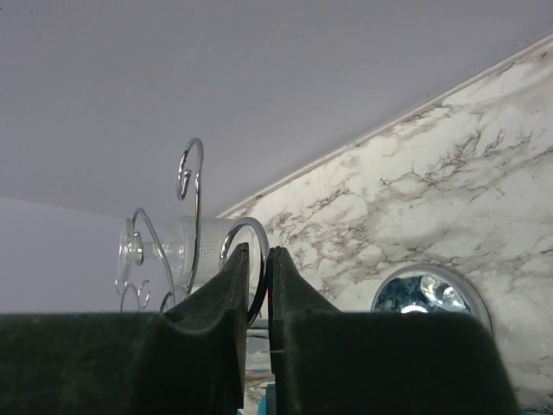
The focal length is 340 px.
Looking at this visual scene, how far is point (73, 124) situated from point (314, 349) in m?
0.649

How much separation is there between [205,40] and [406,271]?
389 mm

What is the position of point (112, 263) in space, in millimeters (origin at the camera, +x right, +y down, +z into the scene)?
(-442, 142, 895)

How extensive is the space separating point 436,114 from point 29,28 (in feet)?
1.732

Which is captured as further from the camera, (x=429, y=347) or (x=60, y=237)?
(x=60, y=237)

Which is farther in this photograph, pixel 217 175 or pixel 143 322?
pixel 217 175

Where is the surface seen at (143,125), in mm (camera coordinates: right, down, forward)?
(-229, -141, 566)

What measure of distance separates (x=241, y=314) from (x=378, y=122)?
0.519m

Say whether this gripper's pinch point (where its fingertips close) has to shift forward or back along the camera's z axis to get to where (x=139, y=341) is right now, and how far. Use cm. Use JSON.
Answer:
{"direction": "back", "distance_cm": 11.3}

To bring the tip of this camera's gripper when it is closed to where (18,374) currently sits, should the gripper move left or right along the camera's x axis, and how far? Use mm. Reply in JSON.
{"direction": "left", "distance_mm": 18}

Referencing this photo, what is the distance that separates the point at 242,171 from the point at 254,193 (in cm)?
9.6

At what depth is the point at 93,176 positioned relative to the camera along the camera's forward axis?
724 millimetres

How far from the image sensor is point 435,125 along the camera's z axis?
473mm

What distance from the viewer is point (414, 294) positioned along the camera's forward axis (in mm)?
426

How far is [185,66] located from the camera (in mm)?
448

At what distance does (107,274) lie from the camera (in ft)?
2.880

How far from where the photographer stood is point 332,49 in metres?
0.422

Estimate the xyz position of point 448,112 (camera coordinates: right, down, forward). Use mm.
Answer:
(233, -134, 463)

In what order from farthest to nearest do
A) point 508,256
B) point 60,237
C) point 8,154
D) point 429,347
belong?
point 60,237 → point 8,154 → point 508,256 → point 429,347

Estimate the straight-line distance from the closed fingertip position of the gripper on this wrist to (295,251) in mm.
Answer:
498

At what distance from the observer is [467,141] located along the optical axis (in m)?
0.432

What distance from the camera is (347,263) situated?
0.537m

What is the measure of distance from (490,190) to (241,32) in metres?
0.349

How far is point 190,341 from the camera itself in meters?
0.044

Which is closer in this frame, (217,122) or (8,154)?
(217,122)

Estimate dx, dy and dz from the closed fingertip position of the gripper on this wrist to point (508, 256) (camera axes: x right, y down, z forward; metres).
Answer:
(0.256, 0.031, 0.217)

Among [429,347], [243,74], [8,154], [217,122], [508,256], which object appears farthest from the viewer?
[8,154]
